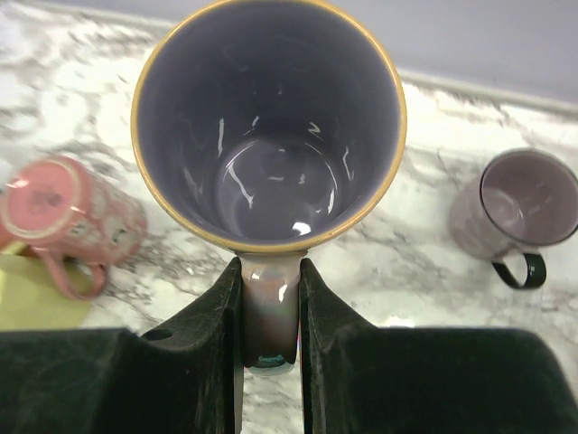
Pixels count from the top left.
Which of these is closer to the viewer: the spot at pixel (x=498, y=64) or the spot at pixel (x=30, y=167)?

the spot at pixel (x=30, y=167)

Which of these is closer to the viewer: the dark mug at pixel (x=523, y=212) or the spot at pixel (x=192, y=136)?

the spot at pixel (x=192, y=136)

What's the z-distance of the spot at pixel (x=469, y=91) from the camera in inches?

17.2 inches

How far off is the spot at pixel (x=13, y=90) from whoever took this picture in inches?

19.7 inches

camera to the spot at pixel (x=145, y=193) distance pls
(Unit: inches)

17.1 inches

